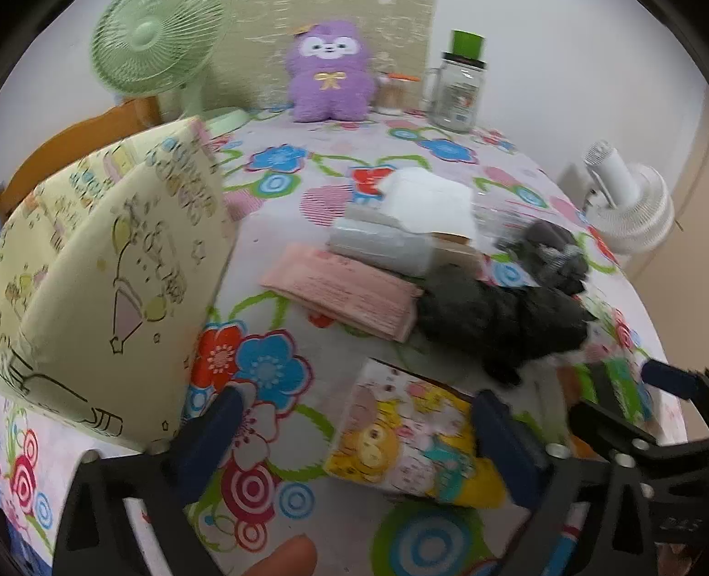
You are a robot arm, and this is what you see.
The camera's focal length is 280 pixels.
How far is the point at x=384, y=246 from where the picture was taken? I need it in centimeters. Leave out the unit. 17.0
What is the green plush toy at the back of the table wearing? The plush toy at the back is purple, not green, and it has a yellow bow on its chest.
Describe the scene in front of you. A table with a colorful floral cloth holds a scatter of small items, including a pink packet, a cartoon-patterned packet and some crumpled dark items. A large cream container with cartoon drawings stands on the left, and a plush toy, a green fan and a jar with a green lid are at the back. A white fan is on the right, and dark gripper fingers reach in from the bottom.
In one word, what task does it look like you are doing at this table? Tidying
